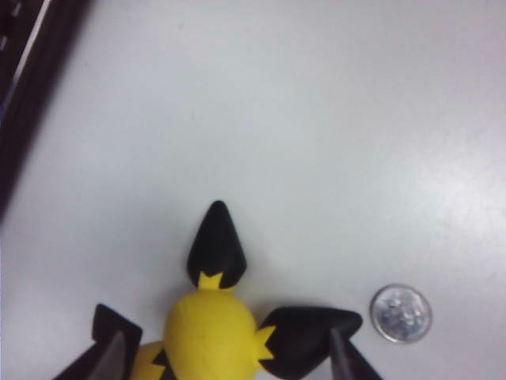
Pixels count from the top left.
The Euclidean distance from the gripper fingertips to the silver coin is 5.8cm.
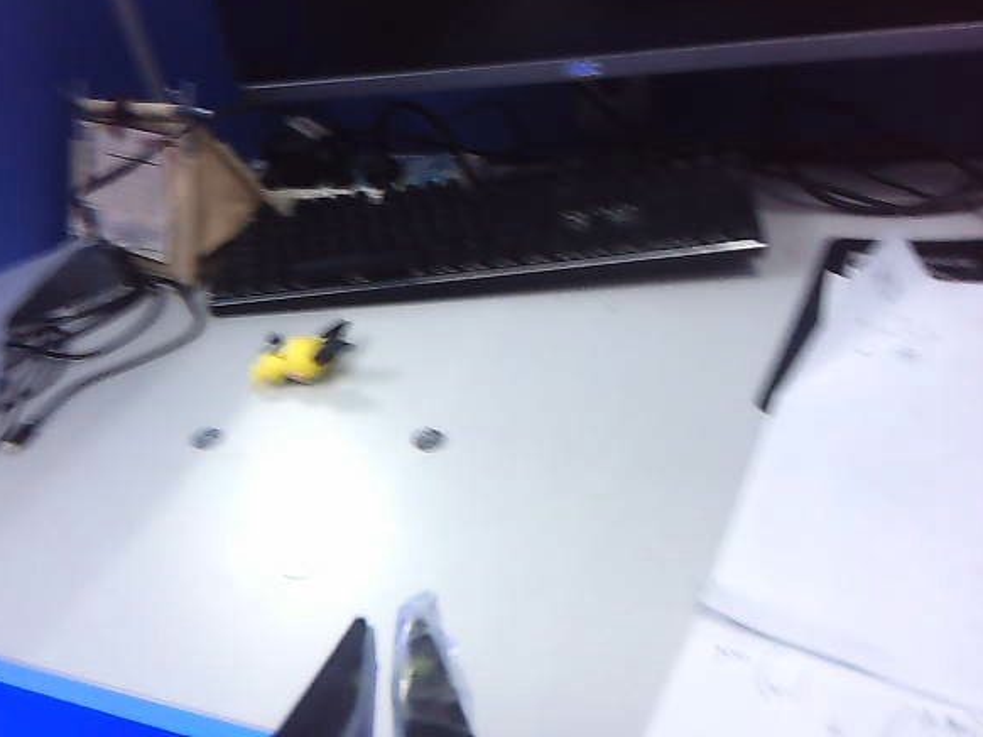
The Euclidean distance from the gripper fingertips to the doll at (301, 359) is 43.3cm.
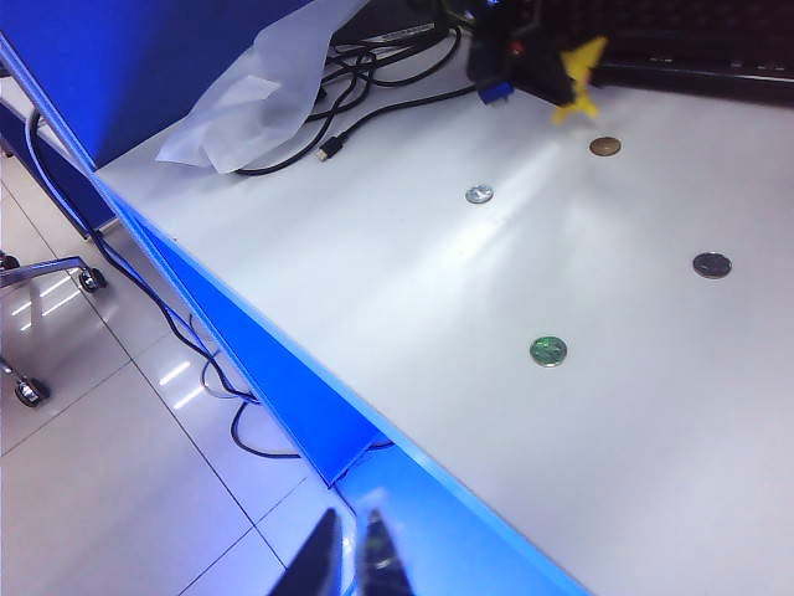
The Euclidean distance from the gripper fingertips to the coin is 36.4cm.
